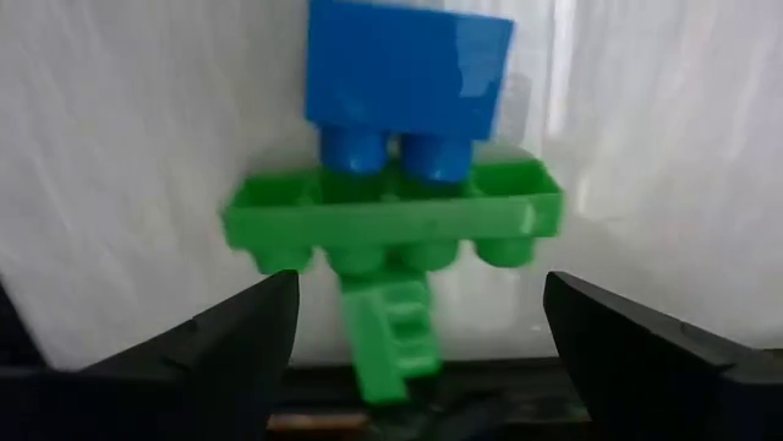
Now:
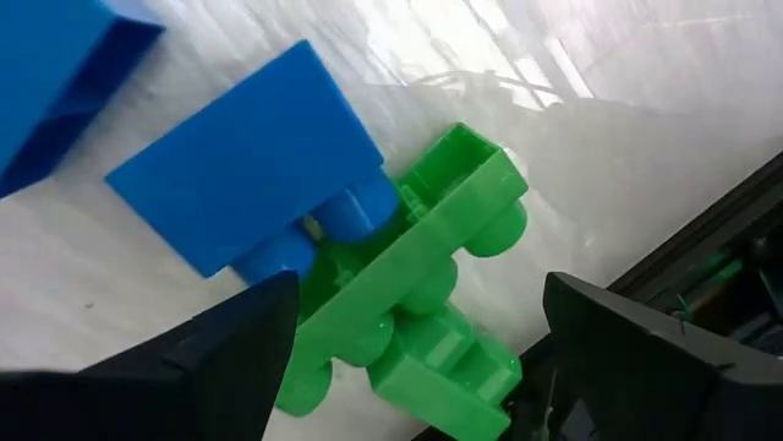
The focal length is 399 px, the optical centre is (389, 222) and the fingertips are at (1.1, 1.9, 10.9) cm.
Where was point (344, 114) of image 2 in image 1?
[491, 95]
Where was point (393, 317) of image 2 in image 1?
[386, 256]
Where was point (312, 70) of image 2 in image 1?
[500, 50]
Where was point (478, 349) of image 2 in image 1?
[427, 323]
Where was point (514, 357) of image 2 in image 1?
[439, 356]
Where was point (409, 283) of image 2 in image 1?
[421, 236]
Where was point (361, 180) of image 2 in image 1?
[456, 140]
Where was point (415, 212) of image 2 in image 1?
[474, 191]
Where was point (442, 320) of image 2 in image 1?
[419, 283]
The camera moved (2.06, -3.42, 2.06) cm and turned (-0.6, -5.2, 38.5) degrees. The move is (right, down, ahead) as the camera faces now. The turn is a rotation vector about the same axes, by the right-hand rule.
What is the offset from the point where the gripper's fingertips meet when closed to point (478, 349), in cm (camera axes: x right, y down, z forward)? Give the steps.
Match in image 1: (427, 323)
Lens distortion: small
Corrected for the turn = (427, 323) rotated by (0.6, 5.2, -38.5) degrees = (516, 263)
Parallax in y = 263 - 349 = -86 px
Pixels from centre = 263 - 222 = 41 px
Depth = (focal length * move down - pixels from centre * move ahead) / parallax = (399 * (-3.42) - 41 * 2.06) / (-86) = (-1364.58 - 84.46) / (-86) = -1449.04 / (-86) = 16.8 cm
Right of the camera = (x - centre x) * depth / focal length = (478 - 389) * 16.8 / 399 = 3.7 cm
Down from the camera = (y - centre y) * depth / focal length = (349 - 222) * 16.8 / 399 = 5.3 cm
Offset = (right, down, depth) - fingertips = (3.7, 5.3, 16.8) - (1.1, 1.9, 10.9) = (2.6, 3.4, 5.9) cm
Is that point where the fingertips would close? no
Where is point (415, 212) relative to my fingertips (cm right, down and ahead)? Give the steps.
Match in image 1: (474, 191)
Lens distortion: small
Corrected for the turn = (474, 191) rotated by (0.6, 5.2, -38.5) degrees = (470, 127)
Parallax in y = 127 - 212 = -85 px
Pixels from centre = 127 - 222 = -95 px
Depth = (focal length * move down - pixels from centre * move ahead) / parallax = (399 * (-3.42) - (-95) * 2.06) / (-85) = (-1364.58 - (-195.7)) / (-85) = -1168.88 / (-85) = 13.8 cm
Right of the camera = (x - centre x) * depth / focal length = (415 - 389) * 13.8 / 399 = 0.9 cm
Down from the camera = (y - centre y) * depth / focal length = (212 - 222) * 13.8 / 399 = -0.3 cm
Offset = (right, down, depth) - fingertips = (0.9, -0.3, 13.8) - (1.1, 1.9, 10.9) = (-0.2, -2.2, 2.9) cm
Is that point where the fingertips would close? no
